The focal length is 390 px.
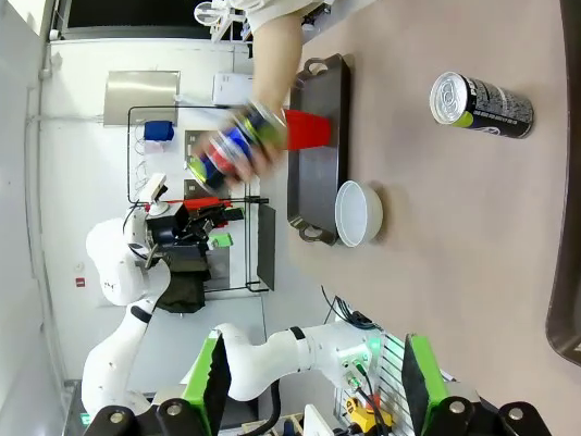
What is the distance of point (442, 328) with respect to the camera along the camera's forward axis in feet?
1.680

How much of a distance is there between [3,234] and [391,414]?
360.8 centimetres

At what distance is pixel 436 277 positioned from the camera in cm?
52.5

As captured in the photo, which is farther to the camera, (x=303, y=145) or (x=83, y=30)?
(x=83, y=30)

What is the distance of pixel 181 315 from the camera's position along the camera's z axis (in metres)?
4.350

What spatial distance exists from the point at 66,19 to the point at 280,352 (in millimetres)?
4423

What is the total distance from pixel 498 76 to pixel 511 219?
16.8cm

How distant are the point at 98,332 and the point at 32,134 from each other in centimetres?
245.1

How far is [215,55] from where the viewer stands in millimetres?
4084

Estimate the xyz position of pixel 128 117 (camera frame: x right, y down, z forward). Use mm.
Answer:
(-1750, -1094, 3957)

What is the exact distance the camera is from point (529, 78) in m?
0.359

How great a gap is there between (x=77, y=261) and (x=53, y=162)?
1.162 meters

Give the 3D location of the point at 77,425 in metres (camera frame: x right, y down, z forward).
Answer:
(-2.622, 2.461, 3.839)

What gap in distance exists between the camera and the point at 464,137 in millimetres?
467

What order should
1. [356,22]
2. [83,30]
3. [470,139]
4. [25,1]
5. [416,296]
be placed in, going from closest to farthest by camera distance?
1. [470,139]
2. [416,296]
3. [356,22]
4. [25,1]
5. [83,30]

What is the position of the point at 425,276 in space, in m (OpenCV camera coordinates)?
(0.197, 0.085, 0.548)

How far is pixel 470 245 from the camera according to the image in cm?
46.4

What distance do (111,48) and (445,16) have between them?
4.240 metres

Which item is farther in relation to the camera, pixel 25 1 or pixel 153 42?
pixel 153 42

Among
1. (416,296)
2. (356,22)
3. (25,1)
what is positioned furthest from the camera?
(25,1)

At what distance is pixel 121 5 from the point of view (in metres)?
3.676

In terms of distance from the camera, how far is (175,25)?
3900 mm

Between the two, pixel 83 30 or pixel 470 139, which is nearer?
pixel 470 139
